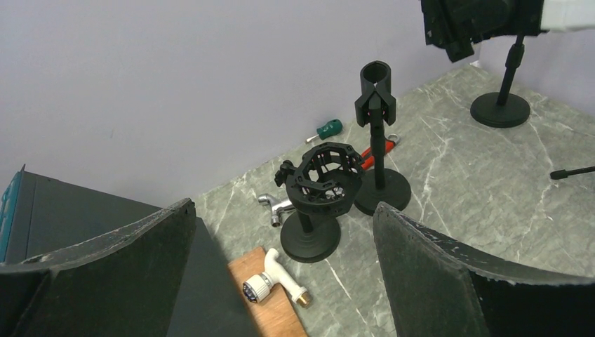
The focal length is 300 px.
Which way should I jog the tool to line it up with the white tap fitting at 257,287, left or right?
Left.

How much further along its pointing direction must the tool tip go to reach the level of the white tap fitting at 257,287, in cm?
Approximately 7.0 centimeters.

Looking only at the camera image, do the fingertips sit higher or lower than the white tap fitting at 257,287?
Higher.

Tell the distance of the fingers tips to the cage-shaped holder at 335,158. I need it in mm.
Approximately 284 millimeters.

